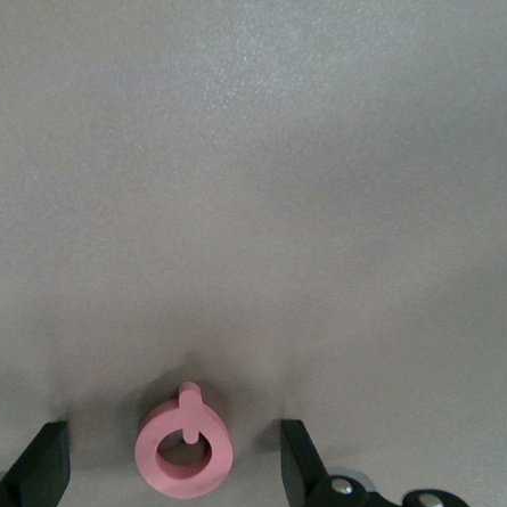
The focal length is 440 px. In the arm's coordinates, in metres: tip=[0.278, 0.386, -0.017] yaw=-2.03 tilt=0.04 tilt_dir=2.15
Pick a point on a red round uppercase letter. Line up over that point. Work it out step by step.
Red round uppercase letter: pixel (184, 450)
Going straight down, the gripper lands at: (173, 435)
Gap right in the picture ≈ 0.004 m
Gap up in the picture ≈ -0.003 m
Picture right, in the arm's axes = (cos(yaw), sin(yaw)) = (cos(-2.03), sin(-2.03)) = (-0.443, -0.896)
Picture up, in the arm's axes = (-sin(yaw), cos(yaw)) = (0.896, -0.443)
Move = gap right × picture right + gap up × picture up = 0.004 × (-0.443, -0.896) + (-0.003) × (0.896, -0.443) = (-0.004, -0.002) m
Goal = tip + move = (0.278, 0.386) + (-0.004, -0.002) = (0.274, 0.384) m
Distance to move = √((-0.004)² + (-0.002)²) = 0.004 m
Already lined up (within 0.02 m)? 0.004 < 0.02, so yes
